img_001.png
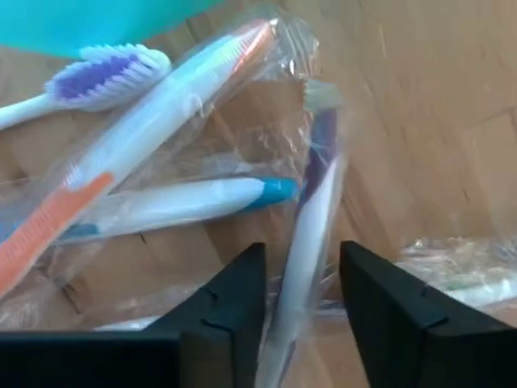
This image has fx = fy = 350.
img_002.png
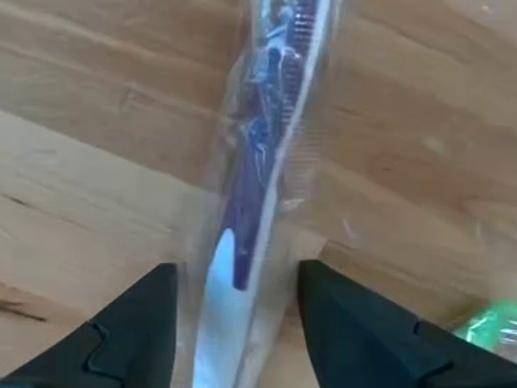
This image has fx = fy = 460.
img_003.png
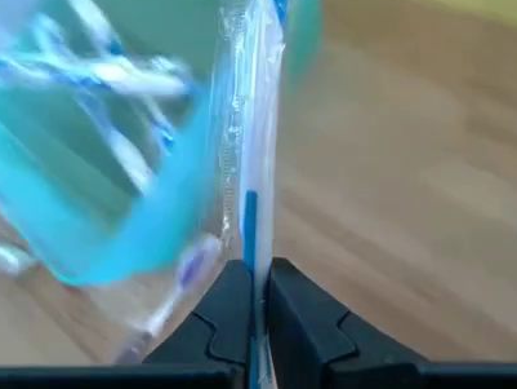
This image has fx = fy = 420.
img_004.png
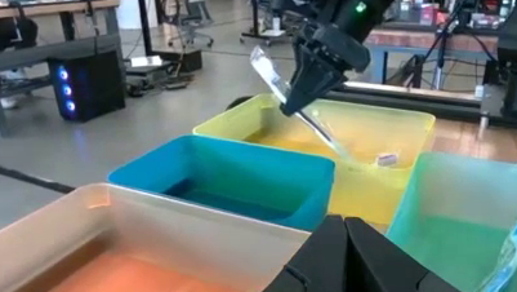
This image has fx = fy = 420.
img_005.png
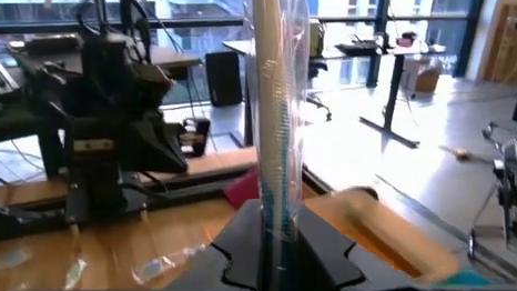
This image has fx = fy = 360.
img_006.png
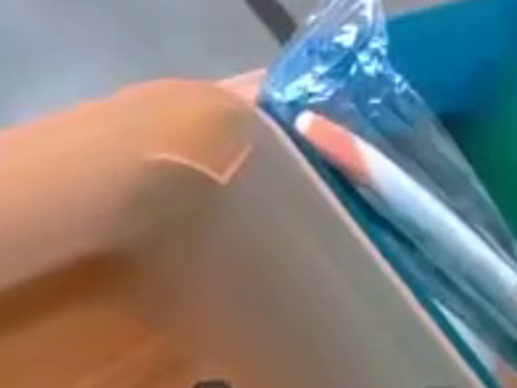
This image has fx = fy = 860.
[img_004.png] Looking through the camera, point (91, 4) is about 369.2 centimeters away.
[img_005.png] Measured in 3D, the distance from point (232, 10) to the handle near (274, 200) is 363.5 centimeters.
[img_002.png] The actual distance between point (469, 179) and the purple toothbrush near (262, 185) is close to 4.0 centimeters.
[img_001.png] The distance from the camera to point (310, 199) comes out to 10.9 centimeters.
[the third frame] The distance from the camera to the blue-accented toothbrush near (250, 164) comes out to 10.5 centimeters.
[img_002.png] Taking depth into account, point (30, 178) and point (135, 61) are 3.3 centimeters apart.
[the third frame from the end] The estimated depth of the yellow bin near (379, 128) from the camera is 61.4 centimeters.
